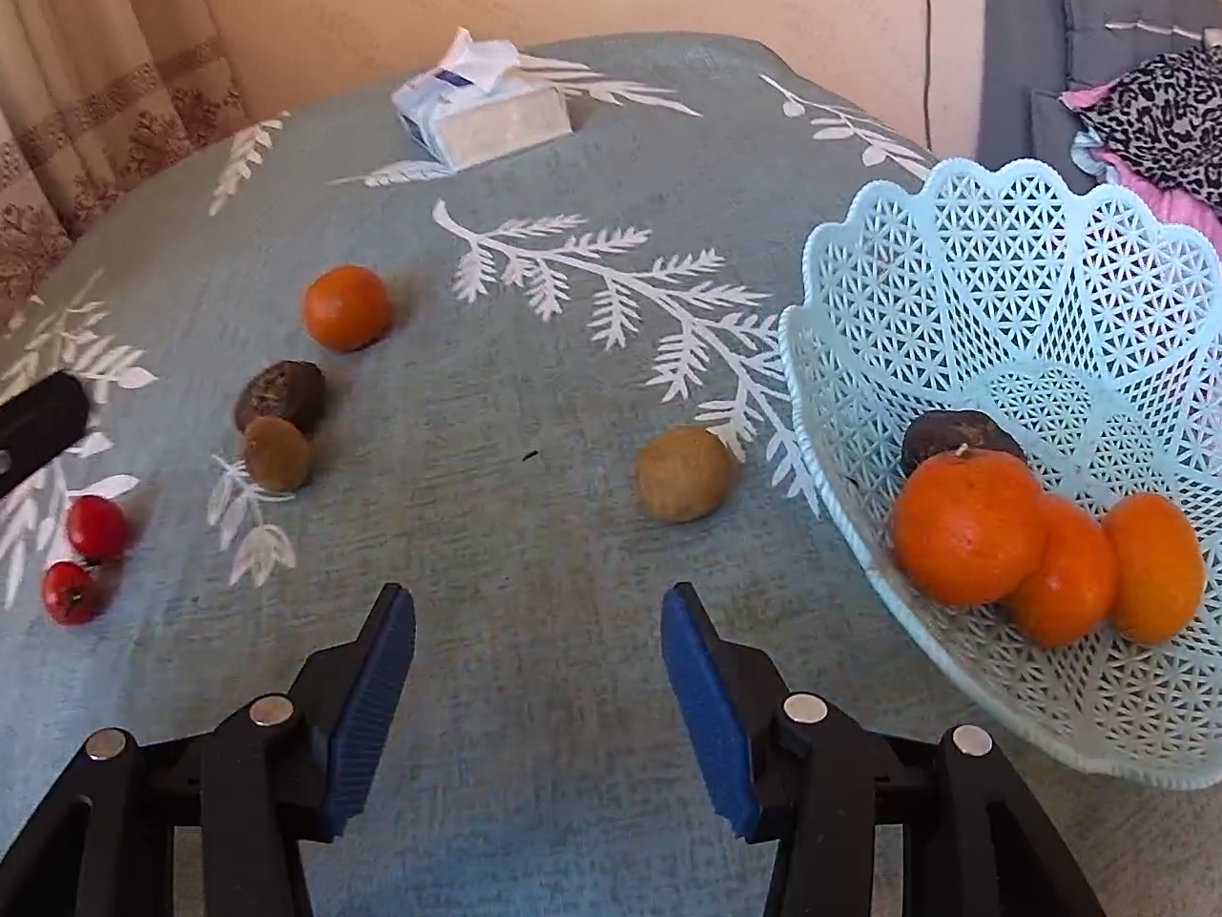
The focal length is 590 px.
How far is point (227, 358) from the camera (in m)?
0.274
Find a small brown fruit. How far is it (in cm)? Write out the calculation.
Pixel: (684, 468)
Edge pixels: (639, 496), (728, 452)
Size in pixels = √((728 − 639)² + (496 − 452)²) = 99 px
Actual size ≈ 2.8 cm
Depth = focal length × actual size ÷ size in pixels = 590 × 2.8 ÷ 99 = 16.7 cm
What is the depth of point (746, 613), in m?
0.145
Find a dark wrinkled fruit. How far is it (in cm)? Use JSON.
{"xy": [933, 430], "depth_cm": 13.8}
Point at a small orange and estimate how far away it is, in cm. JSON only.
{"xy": [345, 309], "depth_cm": 23.7}
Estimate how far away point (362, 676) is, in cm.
8.6
